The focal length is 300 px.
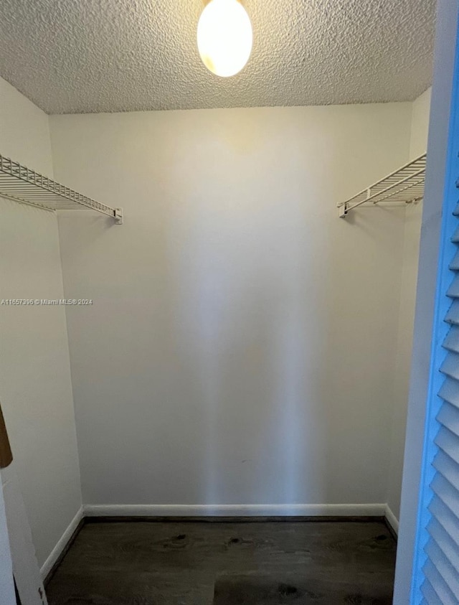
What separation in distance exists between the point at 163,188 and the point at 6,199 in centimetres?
71

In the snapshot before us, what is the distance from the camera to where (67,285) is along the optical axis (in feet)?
5.49

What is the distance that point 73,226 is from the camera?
1634 mm

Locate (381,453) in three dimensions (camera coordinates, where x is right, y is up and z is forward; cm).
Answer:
(92, -91, 179)

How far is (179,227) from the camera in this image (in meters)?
1.62

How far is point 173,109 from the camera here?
1540mm

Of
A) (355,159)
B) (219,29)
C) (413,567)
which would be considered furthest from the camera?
(355,159)

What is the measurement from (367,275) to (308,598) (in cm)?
162

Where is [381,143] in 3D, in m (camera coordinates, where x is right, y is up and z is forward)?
(0.80, 0.83, 1.55)

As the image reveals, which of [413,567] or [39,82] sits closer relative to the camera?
[413,567]

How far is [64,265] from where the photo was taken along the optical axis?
166 centimetres

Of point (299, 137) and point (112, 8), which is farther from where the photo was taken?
point (299, 137)

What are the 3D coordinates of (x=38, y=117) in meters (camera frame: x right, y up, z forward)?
(-0.96, 0.93, 1.49)

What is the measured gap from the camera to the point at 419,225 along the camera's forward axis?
1.49 meters

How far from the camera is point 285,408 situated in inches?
68.3

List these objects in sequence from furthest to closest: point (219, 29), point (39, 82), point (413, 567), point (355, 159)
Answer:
point (355, 159) > point (39, 82) > point (219, 29) > point (413, 567)

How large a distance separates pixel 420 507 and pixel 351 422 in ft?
3.73

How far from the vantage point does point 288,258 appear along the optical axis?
5.32ft

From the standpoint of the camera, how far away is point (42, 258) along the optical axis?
1512mm

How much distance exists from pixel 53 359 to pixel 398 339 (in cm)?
191

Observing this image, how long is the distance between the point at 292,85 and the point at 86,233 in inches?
50.3

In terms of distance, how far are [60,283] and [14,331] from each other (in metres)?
0.41
